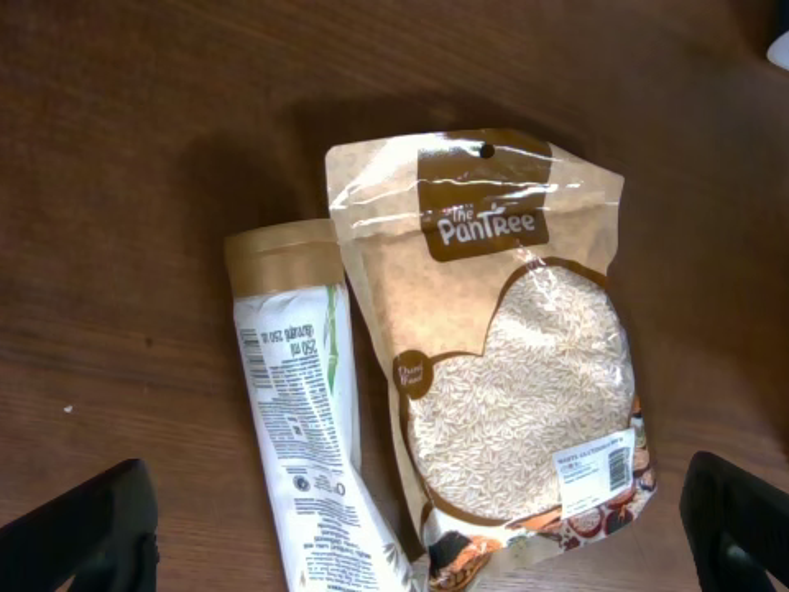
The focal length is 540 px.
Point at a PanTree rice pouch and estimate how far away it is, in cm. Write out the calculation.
Location: (474, 212)
Endpoints: (459, 132), (569, 548)
Span in pixels = sqrt((569 - 459)^2 + (548 - 132)^2) = 430 px
True span ≈ 22.3 cm
Distance = focal length * true span / span in pixels = 540 * 22.3 / 430 = 28.0 cm
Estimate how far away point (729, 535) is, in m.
0.081
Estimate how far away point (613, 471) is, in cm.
28.7
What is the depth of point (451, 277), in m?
0.268
